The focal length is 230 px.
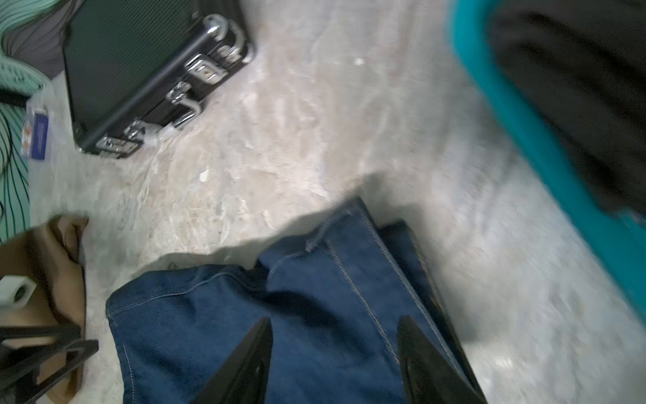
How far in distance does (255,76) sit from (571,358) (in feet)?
1.290

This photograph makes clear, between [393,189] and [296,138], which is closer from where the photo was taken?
[393,189]

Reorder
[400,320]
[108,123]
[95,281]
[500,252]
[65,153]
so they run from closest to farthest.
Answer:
[400,320], [500,252], [108,123], [95,281], [65,153]

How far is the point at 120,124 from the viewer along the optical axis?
1.020 feet

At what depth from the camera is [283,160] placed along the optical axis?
0.877ft

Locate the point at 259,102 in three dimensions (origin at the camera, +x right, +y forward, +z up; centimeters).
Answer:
(-8.3, 28.4, 11.5)

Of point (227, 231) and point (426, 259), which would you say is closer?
point (426, 259)

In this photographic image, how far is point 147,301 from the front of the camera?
29.6 cm

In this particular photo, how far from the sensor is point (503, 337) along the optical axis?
0.599ft

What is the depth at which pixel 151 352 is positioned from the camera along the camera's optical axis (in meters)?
0.296

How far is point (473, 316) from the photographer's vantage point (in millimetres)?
190

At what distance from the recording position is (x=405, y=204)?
0.702ft

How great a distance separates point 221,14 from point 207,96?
0.097 m

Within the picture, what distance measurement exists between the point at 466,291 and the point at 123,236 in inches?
19.41

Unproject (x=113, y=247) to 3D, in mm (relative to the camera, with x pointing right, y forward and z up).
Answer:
(-364, 387, -74)

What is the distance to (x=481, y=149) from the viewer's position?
193 mm

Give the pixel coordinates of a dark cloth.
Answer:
(577, 104)

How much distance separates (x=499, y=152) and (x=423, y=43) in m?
0.118
